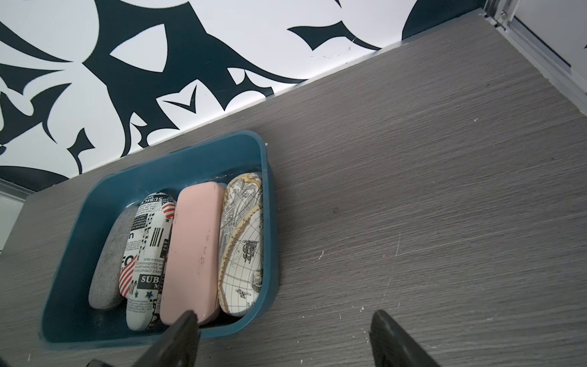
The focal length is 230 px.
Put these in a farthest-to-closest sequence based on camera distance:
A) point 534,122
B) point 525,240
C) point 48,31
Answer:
point 48,31
point 534,122
point 525,240

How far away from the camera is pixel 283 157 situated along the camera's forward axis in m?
0.391

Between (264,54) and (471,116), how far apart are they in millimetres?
348

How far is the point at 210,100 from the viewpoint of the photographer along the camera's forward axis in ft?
1.595

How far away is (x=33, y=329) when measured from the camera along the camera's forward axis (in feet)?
1.301

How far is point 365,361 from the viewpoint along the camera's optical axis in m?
0.230

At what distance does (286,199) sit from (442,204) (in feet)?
0.669

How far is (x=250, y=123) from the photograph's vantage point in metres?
0.453

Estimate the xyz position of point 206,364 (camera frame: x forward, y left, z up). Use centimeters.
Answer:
(27.6, 11.1, -21.5)

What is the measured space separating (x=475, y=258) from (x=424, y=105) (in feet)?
0.697

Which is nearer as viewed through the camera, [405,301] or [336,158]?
[405,301]

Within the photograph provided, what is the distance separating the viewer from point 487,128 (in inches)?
11.94

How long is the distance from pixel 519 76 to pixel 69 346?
0.673 m

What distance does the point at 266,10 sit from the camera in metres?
0.380

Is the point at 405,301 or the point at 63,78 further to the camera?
the point at 63,78

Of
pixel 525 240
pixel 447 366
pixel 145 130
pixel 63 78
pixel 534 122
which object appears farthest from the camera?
pixel 145 130

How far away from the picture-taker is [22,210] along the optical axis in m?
0.606

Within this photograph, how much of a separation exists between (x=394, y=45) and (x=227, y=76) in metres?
0.329

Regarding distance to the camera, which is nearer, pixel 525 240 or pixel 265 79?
pixel 525 240

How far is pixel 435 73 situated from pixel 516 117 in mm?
126

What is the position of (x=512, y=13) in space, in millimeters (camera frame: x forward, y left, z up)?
(406, -373, 270)

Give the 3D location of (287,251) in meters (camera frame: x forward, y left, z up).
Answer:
(0.310, 0.009, -0.088)

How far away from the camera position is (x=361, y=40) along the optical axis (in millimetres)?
440
